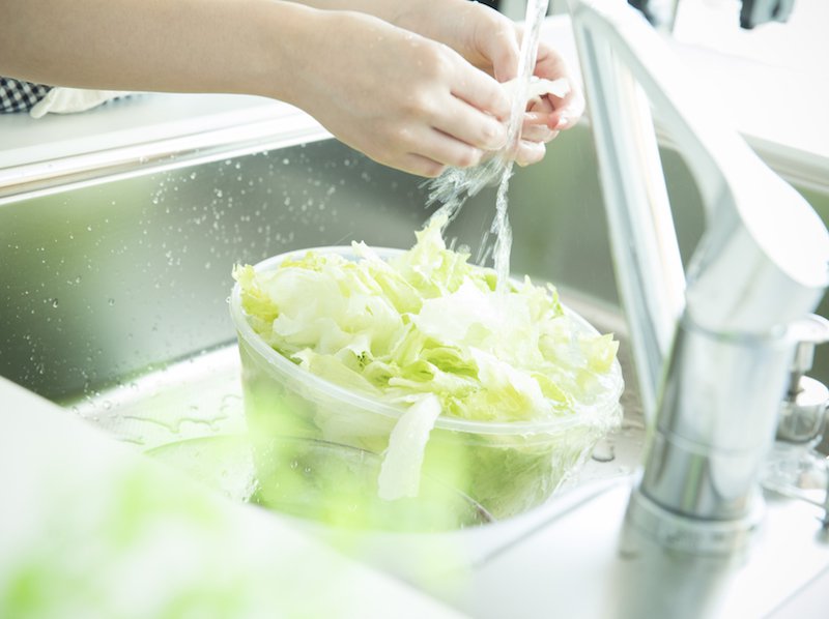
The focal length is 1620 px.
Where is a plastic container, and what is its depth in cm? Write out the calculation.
Location: (370, 423)
Opposite edges: (243, 389), (581, 461)
Apparent size = √((581 - 243)² + (461 - 389)²) = 346 px
True size ≈ 19.0 cm
Depth = focal length × true size / apparent size = 1620 × 19.0 / 346 = 89.0 cm
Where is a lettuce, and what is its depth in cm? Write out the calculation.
Location: (439, 358)
Opposite edges: (234, 274), (610, 426)
Apparent size = √((610 - 234)² + (426 - 274)²) = 406 px
True size ≈ 23.5 cm
Depth = focal length × true size / apparent size = 1620 × 23.5 / 406 = 93.8 cm
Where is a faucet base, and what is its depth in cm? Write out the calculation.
Location: (686, 529)
Opposite edges: (623, 526), (753, 533)
Apparent size = √((753 - 623)² + (533 - 526)²) = 130 px
True size ≈ 5.5 cm
Depth = focal length × true size / apparent size = 1620 × 5.5 / 130 = 68.5 cm
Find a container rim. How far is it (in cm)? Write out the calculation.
Location: (395, 410)
Opposite edges: (230, 311), (609, 416)
Apparent size = √((609 - 230)² + (416 - 311)²) = 393 px
True size ≈ 21.7 cm
Depth = focal length × true size / apparent size = 1620 × 21.7 / 393 = 89.5 cm
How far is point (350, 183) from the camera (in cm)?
125.7
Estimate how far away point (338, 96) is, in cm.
90.4
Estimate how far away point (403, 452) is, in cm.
82.2
